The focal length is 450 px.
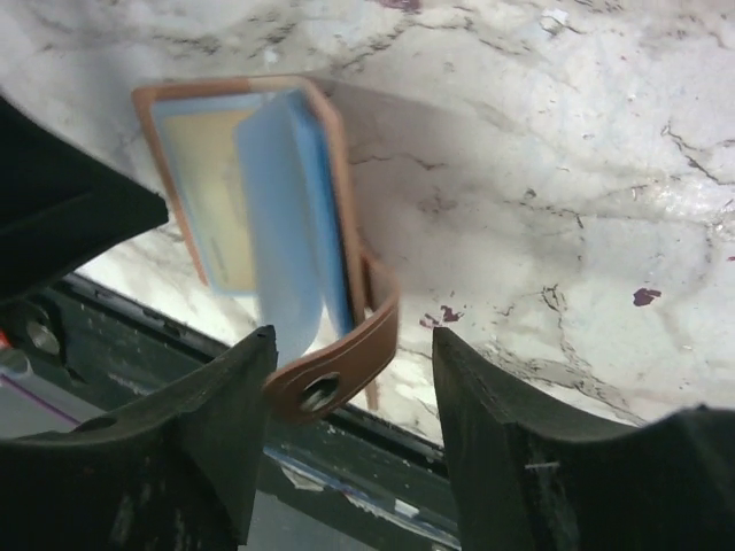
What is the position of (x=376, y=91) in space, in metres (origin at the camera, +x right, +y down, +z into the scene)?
(0.002, -0.070, 0.166)

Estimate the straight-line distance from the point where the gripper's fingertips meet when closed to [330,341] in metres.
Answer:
0.101

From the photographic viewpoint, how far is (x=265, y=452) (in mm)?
332

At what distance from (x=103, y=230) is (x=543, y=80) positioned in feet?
0.573

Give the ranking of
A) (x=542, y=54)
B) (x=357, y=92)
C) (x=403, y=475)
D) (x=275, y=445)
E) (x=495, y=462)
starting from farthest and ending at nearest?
1. (x=275, y=445)
2. (x=403, y=475)
3. (x=357, y=92)
4. (x=542, y=54)
5. (x=495, y=462)

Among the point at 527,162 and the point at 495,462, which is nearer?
the point at 495,462

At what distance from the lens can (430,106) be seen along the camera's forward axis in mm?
163

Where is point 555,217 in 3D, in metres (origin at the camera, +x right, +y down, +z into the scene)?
(0.069, -0.023, 0.169)

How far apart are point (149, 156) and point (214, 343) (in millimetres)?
126

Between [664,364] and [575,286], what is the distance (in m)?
0.052

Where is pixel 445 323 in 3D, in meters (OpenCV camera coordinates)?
(0.035, 0.021, 0.215)

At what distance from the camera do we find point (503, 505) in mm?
70

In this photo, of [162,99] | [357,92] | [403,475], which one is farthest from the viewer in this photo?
[403,475]

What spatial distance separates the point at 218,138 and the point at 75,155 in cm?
5.3

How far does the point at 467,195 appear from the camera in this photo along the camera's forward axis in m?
0.176

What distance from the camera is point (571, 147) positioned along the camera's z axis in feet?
0.506

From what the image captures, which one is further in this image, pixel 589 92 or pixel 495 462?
pixel 589 92

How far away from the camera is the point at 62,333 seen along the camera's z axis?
34.7 cm

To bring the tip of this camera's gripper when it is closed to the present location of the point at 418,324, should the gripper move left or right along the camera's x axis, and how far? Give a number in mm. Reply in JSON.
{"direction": "right", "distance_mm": 29}

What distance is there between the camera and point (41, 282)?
158mm

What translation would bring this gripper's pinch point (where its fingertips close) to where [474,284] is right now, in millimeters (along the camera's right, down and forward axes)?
(51, -17, 48)

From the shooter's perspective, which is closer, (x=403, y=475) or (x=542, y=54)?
(x=542, y=54)

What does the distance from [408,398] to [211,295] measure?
0.128m

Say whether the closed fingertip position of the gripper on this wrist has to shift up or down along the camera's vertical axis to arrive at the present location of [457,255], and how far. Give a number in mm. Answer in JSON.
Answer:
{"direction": "up", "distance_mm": 29}

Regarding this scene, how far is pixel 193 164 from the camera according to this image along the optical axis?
7.78 inches

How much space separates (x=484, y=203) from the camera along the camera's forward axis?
0.176 meters

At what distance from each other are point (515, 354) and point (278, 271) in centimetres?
11.8
